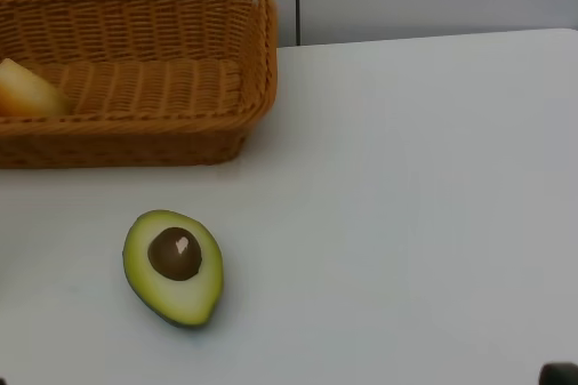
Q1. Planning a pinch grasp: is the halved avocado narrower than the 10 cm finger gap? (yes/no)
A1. Yes

